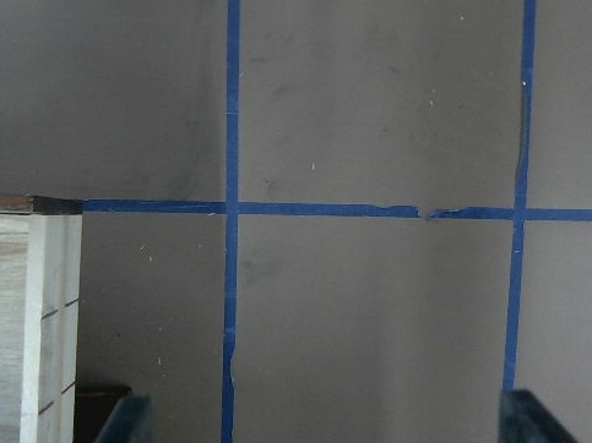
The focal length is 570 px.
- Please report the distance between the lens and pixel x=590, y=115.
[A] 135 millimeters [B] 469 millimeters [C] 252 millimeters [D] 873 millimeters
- B
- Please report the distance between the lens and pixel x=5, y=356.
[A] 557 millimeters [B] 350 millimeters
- B
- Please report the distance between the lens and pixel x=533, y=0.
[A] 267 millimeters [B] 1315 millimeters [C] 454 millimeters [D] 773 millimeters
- C
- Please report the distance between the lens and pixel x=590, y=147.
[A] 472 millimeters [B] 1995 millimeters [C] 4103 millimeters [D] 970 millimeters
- A
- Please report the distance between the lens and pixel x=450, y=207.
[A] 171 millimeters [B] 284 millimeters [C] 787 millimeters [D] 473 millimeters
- D
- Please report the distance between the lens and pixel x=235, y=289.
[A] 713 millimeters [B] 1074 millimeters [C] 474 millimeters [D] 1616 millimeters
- C
